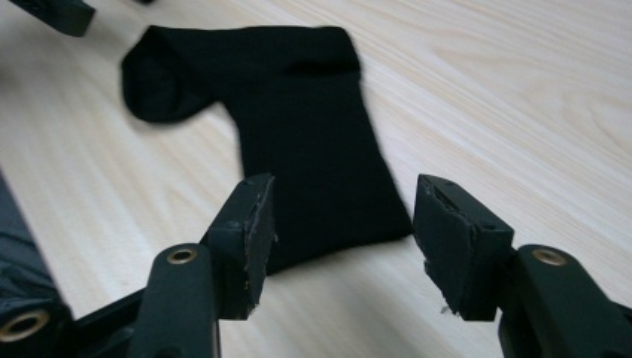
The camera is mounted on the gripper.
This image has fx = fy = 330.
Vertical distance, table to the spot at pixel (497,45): 0 centimetres
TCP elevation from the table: 4 centimetres
